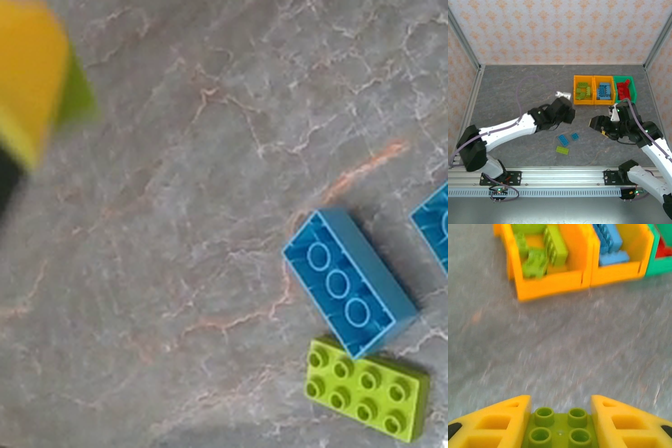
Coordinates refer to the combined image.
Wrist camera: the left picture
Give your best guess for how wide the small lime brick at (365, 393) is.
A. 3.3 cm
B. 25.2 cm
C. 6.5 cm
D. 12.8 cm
A
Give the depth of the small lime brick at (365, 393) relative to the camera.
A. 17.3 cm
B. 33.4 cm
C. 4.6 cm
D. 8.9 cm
B
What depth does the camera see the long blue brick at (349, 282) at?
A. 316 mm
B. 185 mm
A
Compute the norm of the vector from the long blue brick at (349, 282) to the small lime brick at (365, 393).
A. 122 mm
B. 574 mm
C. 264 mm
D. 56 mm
D
